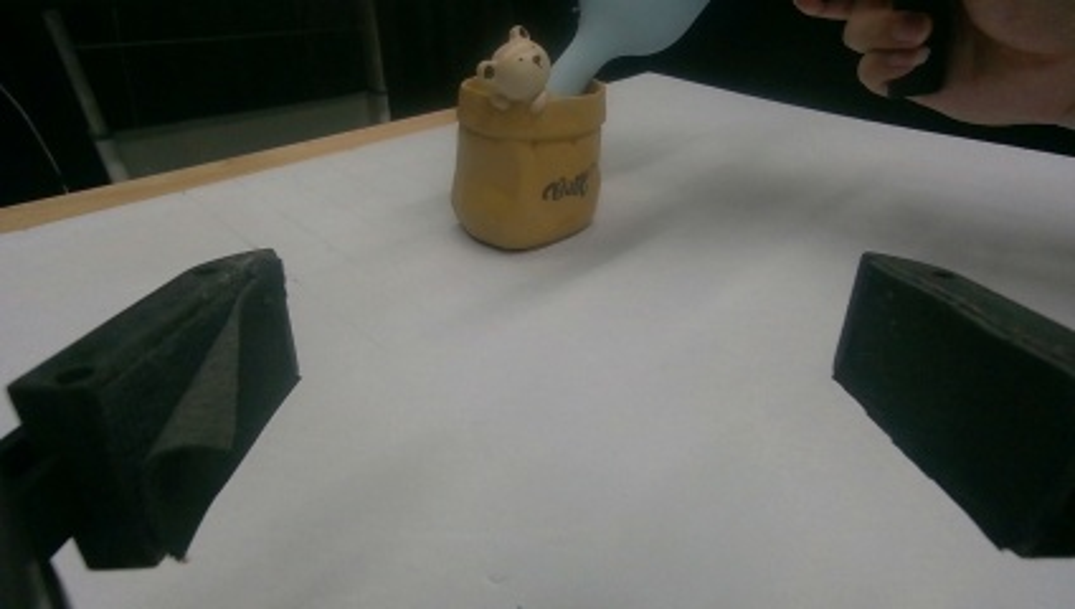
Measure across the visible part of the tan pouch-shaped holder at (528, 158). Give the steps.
Actual span ≈ 7.3 cm
Opposite edges: (457, 158), (596, 168)
Apparent span = √((596 − 457)² + (168 − 158)²) = 139 px
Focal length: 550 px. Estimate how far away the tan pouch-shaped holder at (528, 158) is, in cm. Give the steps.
Distance from the camera = focal length × actual span ÷ apparent span = 550 × 7.3 ÷ 139 = 28.9 cm
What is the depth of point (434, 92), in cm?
201.2
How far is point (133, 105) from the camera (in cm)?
134.8
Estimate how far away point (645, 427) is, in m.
0.194
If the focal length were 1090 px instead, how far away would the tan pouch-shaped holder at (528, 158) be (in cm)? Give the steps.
Distance from the camera = focal length × actual span ÷ apparent span = 1090 × 7.3 ÷ 139 = 57.2 cm
